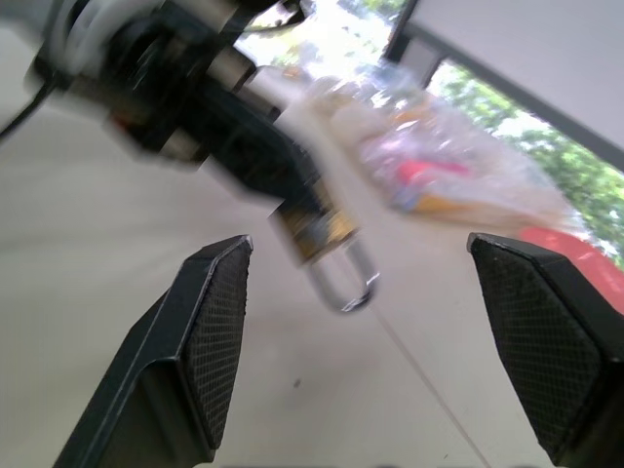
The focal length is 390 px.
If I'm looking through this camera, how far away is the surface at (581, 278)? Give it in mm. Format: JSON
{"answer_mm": 68}

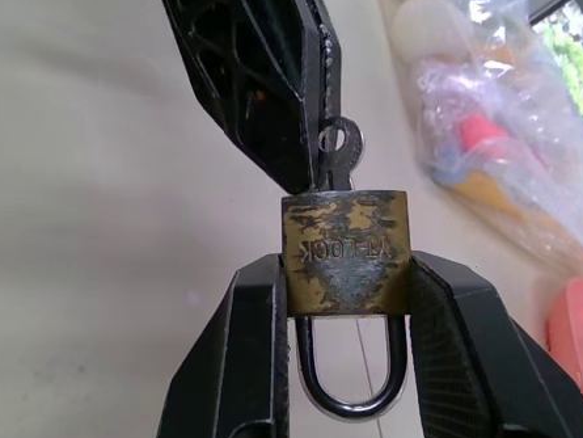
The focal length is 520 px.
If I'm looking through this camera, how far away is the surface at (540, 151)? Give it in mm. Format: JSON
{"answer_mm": 452}

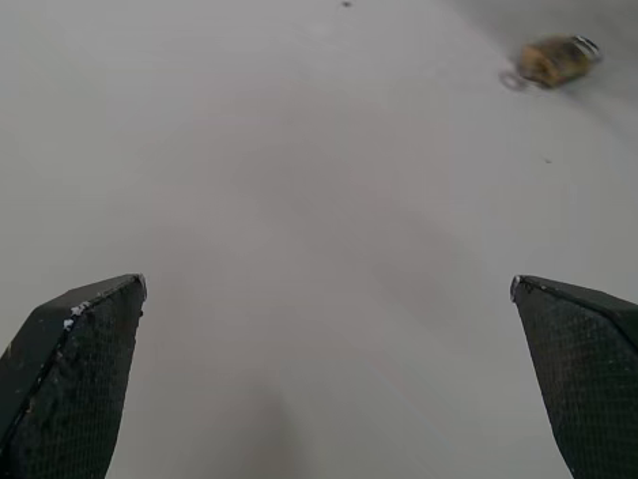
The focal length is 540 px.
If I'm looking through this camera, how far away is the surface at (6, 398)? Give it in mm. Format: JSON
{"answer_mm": 58}

